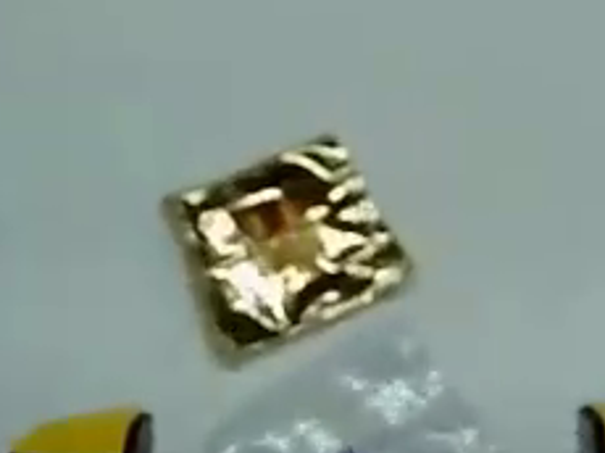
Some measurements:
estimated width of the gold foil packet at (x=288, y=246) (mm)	62
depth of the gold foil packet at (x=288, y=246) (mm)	173
